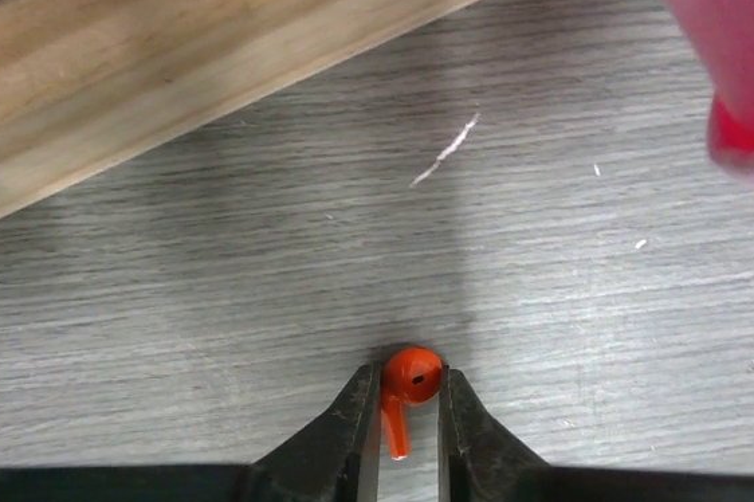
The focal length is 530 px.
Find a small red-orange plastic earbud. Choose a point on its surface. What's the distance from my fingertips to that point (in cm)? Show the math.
Where the fingertips would meet: pixel (404, 378), depth: about 14.9 cm
Small red-orange plastic earbud: pixel (413, 371), depth: about 14.2 cm
Ahead = object depth - fingertip depth = 14.2 - 14.9 = -0.7 cm
Right of the fingertips: about 0.3 cm
Down from the fingertips: about -0.3 cm
Total distance = sqrt(ahead^2 + right^2 + down^2) = sqrt((-0.7)^2 + 0.3^2 + (-0.3)^2) = 0.8 cm
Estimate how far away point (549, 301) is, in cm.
15.0
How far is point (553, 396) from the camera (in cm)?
15.5
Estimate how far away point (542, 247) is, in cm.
14.6
